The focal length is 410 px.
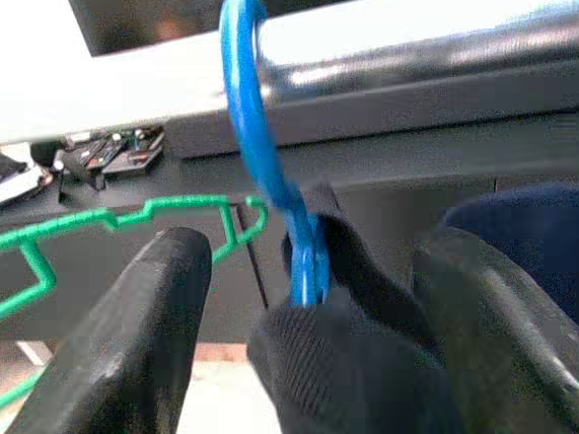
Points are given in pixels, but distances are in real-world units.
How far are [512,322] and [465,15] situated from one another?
78 millimetres

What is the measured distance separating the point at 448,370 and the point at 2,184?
3.297 feet

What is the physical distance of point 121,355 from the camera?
2.34 inches

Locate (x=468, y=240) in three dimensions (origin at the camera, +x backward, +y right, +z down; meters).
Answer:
(-0.088, 0.038, 0.005)

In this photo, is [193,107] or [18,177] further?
[18,177]

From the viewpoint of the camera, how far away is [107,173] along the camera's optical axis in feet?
2.76

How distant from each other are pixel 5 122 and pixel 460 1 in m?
0.15

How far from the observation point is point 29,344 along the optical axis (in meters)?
1.20

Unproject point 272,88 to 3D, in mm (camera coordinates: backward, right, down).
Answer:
(-118, -5, -37)

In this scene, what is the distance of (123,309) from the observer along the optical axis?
6.4 cm

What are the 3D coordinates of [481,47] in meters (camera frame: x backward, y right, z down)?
(-0.105, 0.049, -0.043)

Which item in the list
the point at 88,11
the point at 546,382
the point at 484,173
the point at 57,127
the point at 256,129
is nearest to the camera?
the point at 546,382

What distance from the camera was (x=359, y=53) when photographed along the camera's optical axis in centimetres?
11.1

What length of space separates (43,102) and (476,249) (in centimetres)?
13.6

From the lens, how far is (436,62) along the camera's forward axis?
110 mm

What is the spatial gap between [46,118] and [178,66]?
0.05 meters

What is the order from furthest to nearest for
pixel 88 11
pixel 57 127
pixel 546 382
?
pixel 88 11 → pixel 57 127 → pixel 546 382

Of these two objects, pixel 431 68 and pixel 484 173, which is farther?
pixel 484 173

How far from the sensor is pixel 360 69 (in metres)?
0.11

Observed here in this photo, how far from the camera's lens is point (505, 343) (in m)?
0.07

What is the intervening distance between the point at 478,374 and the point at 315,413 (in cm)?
3.2

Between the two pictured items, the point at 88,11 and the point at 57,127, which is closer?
the point at 57,127

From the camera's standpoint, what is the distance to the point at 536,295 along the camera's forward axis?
0.07 m
